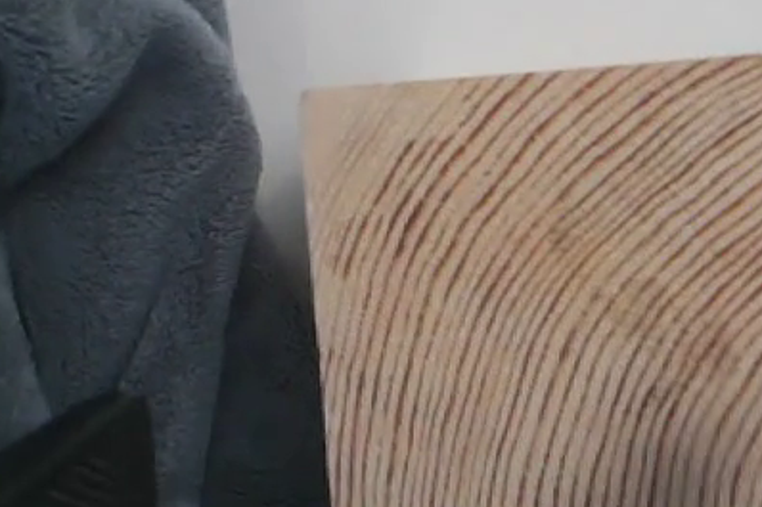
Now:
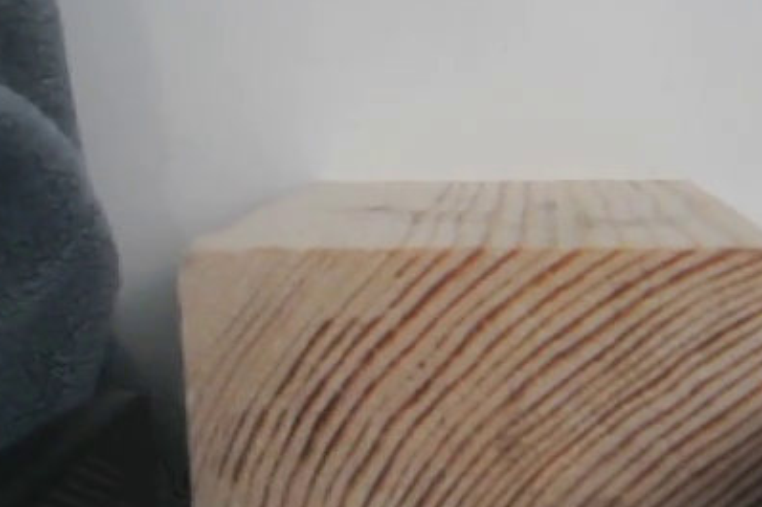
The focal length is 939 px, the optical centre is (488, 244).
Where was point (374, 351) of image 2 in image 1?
[449, 163]
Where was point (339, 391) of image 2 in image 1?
[423, 198]
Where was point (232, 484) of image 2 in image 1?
[344, 279]
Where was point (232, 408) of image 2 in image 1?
[341, 215]
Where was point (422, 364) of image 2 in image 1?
[487, 172]
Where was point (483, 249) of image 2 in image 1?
[532, 73]
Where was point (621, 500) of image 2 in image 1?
[656, 279]
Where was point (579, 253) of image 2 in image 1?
[611, 70]
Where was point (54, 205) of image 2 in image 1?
[210, 95]
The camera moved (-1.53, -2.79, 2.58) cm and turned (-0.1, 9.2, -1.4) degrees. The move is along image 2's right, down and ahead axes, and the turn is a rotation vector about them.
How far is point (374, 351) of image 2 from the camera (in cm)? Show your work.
In image 1: (449, 163)
Lens distortion: small
Without the rotation = (449, 163) rotated by (0.1, -9.2, 1.4) degrees = (298, 157)
Shift in y = 157 - 351 = -194 px
Pixels from centre = 157 - 244 = -87 px
Depth = (focal length * move down - pixels from centre * move ahead) / shift = (939 * (-2.79) - (-87) * 2.58) / (-194) = (-2619.81 - (-224.46)) / (-194) = -2395.35 / (-194) = 12.3 cm
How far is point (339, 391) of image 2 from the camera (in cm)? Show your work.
In image 1: (423, 198)
Lens distortion: small
Without the rotation = (423, 198) rotated by (0.1, -9.2, 1.4) degrees = (270, 192)
Shift in y = 192 - 391 = -199 px
Pixels from centre = 192 - 244 = -52 px
Depth = (focal length * move down - pixels from centre * move ahead) / shift = (939 * (-2.79) - (-52) * 2.58) / (-199) = (-2619.81 - (-134.16)) / (-199) = -2485.65 / (-199) = 12.5 cm
